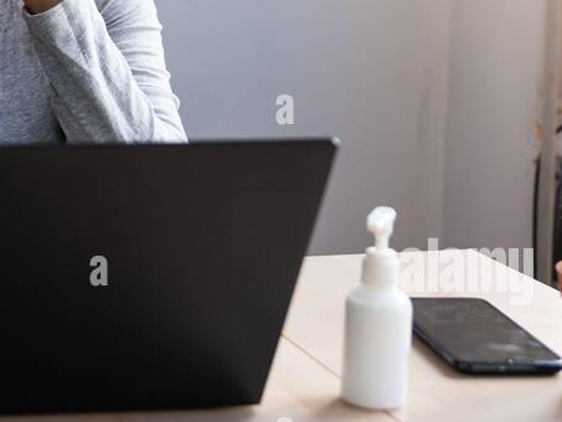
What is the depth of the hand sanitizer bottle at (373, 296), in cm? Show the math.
Edges: (382, 205), (375, 411)
Real size ≈ 16.0 cm
Apparent size = √((382 - 375)² + (411 - 205)²) = 206 px
Focal length ≈ 1470 px
Distance = focal length · real size / apparent size = 1470 · 16.0 / 206 = 114.2 cm
